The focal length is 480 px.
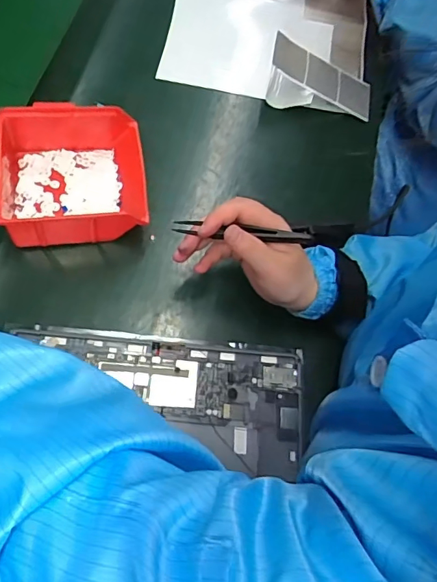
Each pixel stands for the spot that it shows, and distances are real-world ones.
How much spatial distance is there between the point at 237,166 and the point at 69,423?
35.5cm

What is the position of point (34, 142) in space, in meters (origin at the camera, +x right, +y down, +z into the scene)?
(-0.187, -0.152, 0.467)

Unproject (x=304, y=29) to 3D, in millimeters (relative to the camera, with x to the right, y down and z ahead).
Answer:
(107, -328, 577)

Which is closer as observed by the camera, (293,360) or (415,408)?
(415,408)

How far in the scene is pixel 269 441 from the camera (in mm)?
406

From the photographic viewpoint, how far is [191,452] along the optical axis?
263 mm

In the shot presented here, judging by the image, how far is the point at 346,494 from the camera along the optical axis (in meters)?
0.178

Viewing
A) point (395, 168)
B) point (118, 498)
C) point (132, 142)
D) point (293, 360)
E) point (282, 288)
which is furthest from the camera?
point (395, 168)

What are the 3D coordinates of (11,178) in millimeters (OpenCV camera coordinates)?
(-209, -113, 462)

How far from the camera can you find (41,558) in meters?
0.198

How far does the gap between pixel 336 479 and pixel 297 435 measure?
0.756ft

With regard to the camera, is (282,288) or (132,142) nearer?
(282,288)

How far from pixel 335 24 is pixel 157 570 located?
628mm

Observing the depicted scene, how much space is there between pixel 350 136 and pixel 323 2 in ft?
0.646

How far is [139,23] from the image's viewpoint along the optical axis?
0.551 m

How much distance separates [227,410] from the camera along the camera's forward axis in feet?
1.336

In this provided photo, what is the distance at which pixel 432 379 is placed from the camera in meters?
0.169

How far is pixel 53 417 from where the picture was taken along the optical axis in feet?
0.796

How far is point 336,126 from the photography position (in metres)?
0.548

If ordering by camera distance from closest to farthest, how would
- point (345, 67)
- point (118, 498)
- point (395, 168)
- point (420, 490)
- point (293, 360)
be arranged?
point (420, 490) → point (118, 498) → point (293, 360) → point (345, 67) → point (395, 168)

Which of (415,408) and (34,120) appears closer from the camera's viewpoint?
(415,408)

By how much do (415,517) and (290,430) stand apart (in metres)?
0.241

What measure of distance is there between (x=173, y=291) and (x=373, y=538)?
1.069ft
